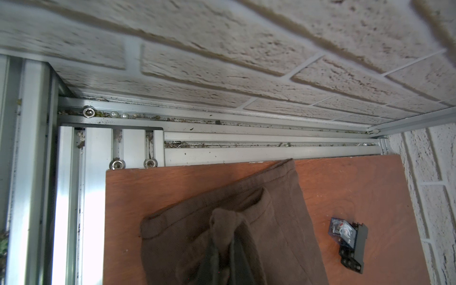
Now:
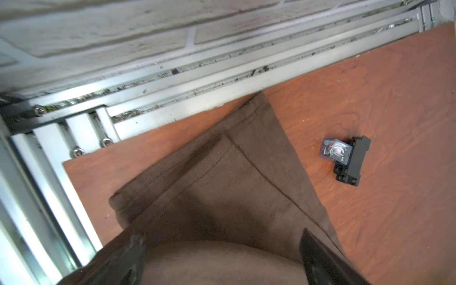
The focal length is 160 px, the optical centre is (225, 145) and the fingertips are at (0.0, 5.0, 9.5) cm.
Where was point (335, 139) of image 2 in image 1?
[344, 220]
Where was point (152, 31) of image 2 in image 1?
[231, 89]
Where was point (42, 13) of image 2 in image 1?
[187, 50]
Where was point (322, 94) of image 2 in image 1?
[330, 178]
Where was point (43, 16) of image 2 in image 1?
[186, 51]
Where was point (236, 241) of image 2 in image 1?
out of view
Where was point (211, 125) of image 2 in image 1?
[251, 175]
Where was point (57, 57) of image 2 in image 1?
[154, 78]
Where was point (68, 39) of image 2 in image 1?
[178, 71]
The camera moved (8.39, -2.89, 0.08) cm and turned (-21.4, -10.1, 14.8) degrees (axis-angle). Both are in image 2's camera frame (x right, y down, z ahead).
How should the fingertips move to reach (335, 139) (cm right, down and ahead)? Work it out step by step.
Match in image 1: (344, 220)
Lens distortion: small
Without the rotation = (344, 220) rotated by (21.4, 10.1, -14.8) degrees = (394, 124)
Disparity in x = 394 − 335 = 59 px
Pixels from centre = 394 − 225 = 169 px
Depth = (focal length × move right − pixels from centre × move ahead) / disparity = (160 × 8.39 − 169 × 0.08) / 59 = (1342.4 − 13.52) / 59 = 1328.88 / 59 = 22.5 cm
Right of the camera = (x − centre x) × depth / focal length = (335 − 225) × 22.5 / 160 = 15.5 cm
Down from the camera = (y − centre y) × depth / focal length = (139 − 145) × 22.5 / 160 = -0.8 cm
Offset = (right, down, depth) − fingertips = (15.5, -0.8, 22.5) − (0.0, 5.0, 9.5) = (15.5, -5.8, 13.0) cm
Between the fingers? no
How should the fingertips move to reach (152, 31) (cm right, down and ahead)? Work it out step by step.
Match in image 1: (231, 89)
Lens distortion: small
Without the rotation = (231, 89) rotated by (21.4, 10.1, -14.8) degrees = (237, 3)
Disparity in x = 237 − 152 = 85 px
Pixels from centre = 237 − 225 = 12 px
Depth = (focal length × move right − pixels from centre × move ahead) / disparity = (160 × 8.39 − 12 × 0.08) / 85 = (1342.4 − 0.96) / 85 = 1341.44 / 85 = 15.8 cm
Right of the camera ≈ -7.2 cm
Down from the camera ≈ -10.6 cm
Offset = (right, down, depth) − fingertips = (-7.2, -10.6, 15.8) − (0.0, 5.0, 9.5) = (-7.2, -15.6, 6.3) cm
Between the fingers? no
